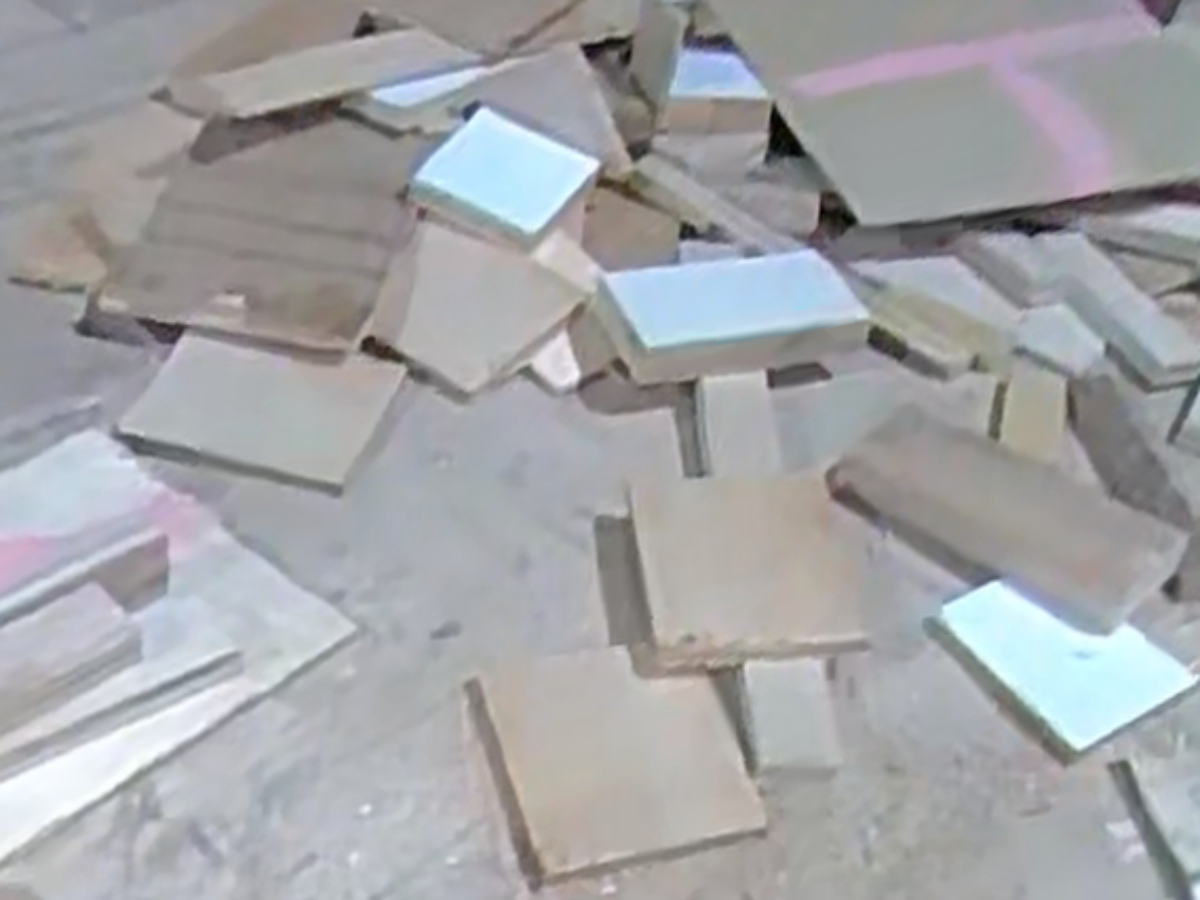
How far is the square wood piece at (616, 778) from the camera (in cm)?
52.7
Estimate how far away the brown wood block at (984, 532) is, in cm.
63.8
